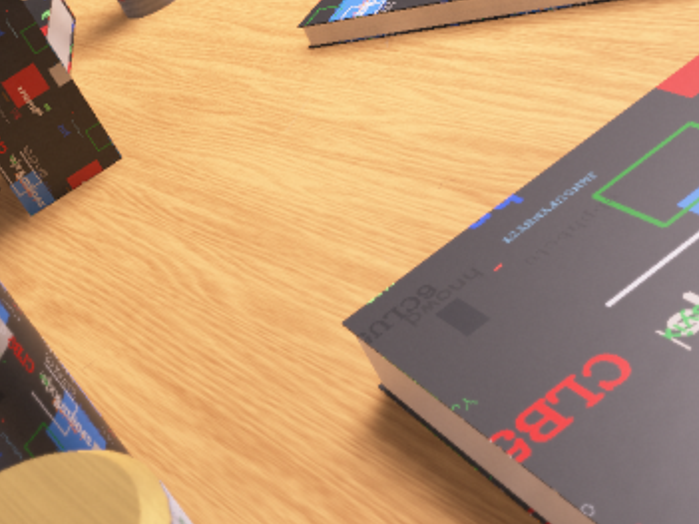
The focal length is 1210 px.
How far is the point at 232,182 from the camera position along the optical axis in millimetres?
569

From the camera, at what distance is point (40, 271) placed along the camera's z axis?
0.584 m

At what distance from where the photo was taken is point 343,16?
0.627m

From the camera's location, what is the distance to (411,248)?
0.461 metres

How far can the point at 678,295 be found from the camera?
332 mm

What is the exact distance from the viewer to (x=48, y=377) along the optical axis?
12.96 inches

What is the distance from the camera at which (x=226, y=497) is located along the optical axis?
39.3cm

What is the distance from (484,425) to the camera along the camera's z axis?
0.323 meters

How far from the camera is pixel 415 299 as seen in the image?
14.98 inches
